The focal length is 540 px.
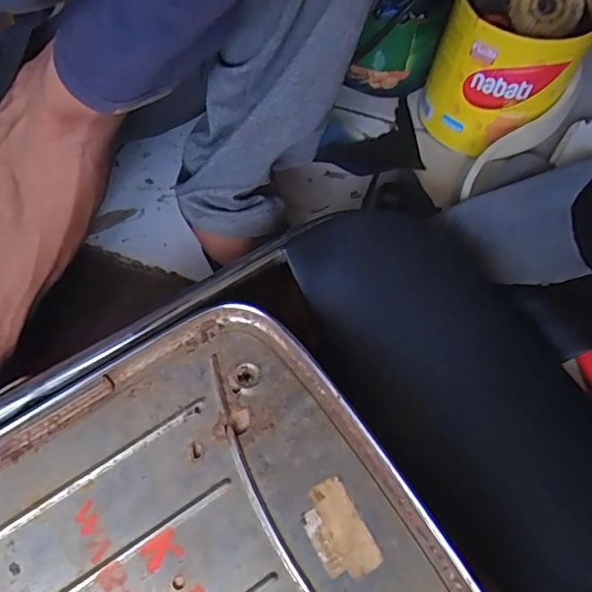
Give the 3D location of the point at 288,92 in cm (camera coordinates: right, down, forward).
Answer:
(-0.5, -13.9, 36.4)

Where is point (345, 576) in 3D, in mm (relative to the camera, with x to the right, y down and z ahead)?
(34, 193, 373)

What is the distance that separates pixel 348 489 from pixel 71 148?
1.019 ft

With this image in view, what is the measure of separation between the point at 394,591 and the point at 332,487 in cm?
7.8

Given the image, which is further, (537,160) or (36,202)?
(537,160)

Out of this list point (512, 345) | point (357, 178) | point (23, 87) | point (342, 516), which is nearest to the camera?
point (23, 87)

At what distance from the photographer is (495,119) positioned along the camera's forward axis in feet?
1.903

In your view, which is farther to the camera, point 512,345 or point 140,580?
point 512,345

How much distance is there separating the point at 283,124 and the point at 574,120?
40.3cm

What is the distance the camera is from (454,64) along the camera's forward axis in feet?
1.812

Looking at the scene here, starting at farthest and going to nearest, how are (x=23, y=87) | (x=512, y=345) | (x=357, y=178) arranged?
(x=357, y=178)
(x=512, y=345)
(x=23, y=87)

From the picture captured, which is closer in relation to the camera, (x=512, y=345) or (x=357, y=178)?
(x=512, y=345)

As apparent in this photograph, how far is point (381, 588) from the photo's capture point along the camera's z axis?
0.372 metres

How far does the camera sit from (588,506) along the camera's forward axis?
0.426 meters

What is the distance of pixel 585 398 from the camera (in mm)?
485

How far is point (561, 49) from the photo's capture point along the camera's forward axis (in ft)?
1.610

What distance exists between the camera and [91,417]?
403mm

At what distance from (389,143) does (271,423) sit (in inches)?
14.82

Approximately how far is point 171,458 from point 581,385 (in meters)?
0.364

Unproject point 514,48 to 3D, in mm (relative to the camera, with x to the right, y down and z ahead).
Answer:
(199, -226, 495)

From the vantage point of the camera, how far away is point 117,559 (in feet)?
1.202

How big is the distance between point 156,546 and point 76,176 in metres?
0.264

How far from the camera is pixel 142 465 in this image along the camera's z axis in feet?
1.282
